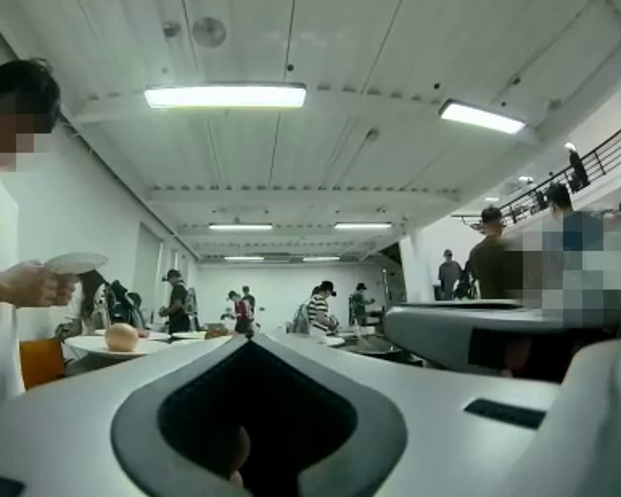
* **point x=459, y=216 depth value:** 192.6 in
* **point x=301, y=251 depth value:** 178.8 in
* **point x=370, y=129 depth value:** 99.5 in
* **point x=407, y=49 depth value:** 62.3 in
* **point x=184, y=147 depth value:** 92.6 in
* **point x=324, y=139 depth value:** 102.7 in
